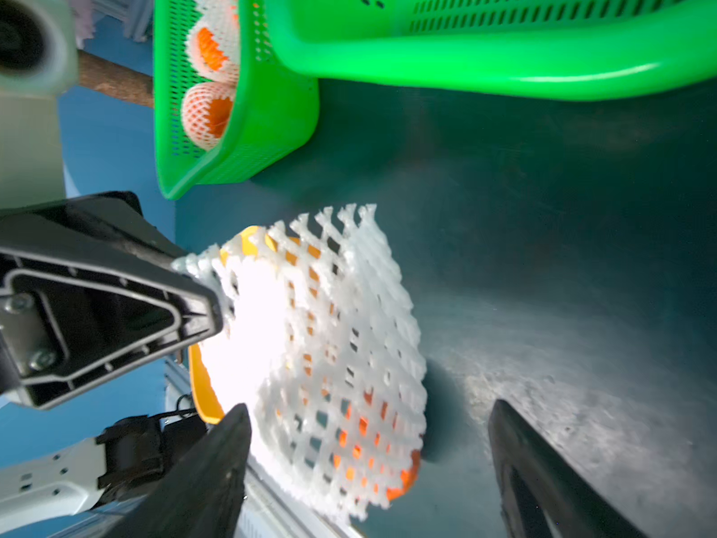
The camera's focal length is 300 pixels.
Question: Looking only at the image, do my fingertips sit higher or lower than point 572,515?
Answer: The fingertips are higher in the image.

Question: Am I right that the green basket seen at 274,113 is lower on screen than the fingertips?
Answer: No.

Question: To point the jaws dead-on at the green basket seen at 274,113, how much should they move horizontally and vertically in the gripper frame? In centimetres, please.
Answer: The sideways and vertical offset from the gripper's axis to the green basket seen at 274,113 is 8 centimetres left and 7 centimetres up.

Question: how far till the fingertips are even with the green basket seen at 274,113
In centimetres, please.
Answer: 22 centimetres.

